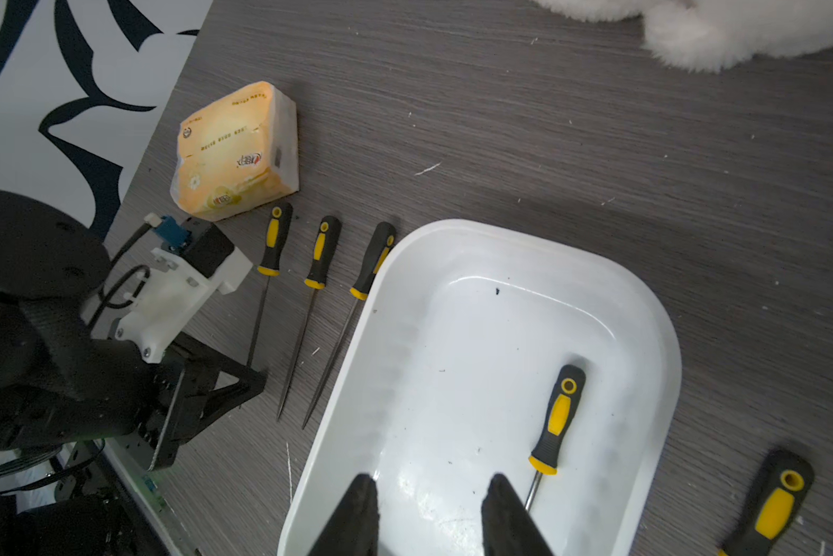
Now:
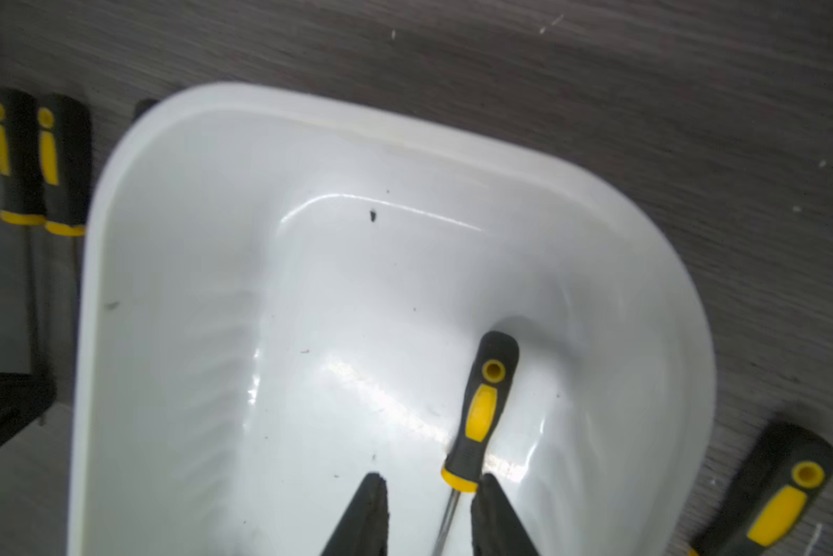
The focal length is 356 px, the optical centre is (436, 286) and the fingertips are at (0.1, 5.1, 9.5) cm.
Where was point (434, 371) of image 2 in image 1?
[524, 393]
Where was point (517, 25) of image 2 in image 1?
[588, 200]
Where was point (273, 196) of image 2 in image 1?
[444, 273]
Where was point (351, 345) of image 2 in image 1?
[470, 370]
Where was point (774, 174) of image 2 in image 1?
[746, 286]
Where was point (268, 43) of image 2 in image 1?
[449, 200]
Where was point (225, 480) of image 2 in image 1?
[372, 455]
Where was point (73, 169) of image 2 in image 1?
[327, 253]
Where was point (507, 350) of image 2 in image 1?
[578, 374]
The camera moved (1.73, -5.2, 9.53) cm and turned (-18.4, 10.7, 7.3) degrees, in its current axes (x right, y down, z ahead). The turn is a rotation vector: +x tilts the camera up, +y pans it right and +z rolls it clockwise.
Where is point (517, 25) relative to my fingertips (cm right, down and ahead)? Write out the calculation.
Same point in image 1: (588, 200)
Lens distortion: small, but non-square pixels can throw off triangulation
Estimated depth ≈ 12.8 cm
Right of the camera ≈ 2.9 cm
Down from the camera ≈ -8.8 cm
From the fingertips = (right, down, depth) - fingertips = (2.9, -8.8, 12.8) - (0.1, 5.1, 9.5) = (2.8, -13.9, 3.3) cm
Between the fingers? no
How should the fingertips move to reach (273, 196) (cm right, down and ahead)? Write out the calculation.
Same point in image 1: (444, 273)
Lens distortion: small
Corrected for the turn = (444, 273) rotated by (18.4, -10.7, -7.3) degrees = (365, 155)
Shift in x = 365 - 273 = 92 px
Pixels from centre = 365 - 436 = -71 px
Depth = (focal length × move right - pixels from centre × move ahead) / shift = (356 × 1.73 - (-71) × 9.53) / 92 = (615.88 - (-676.63)) / 92 = 1292.51 / 92 = 14.0 cm
Right of the camera ≈ -6.4 cm
Down from the camera ≈ -3.3 cm
From the fingertips = (right, down, depth) - fingertips = (-6.4, -3.3, 14.0) - (0.1, 5.1, 9.5) = (-6.5, -8.4, 4.5) cm
Between the fingers? no
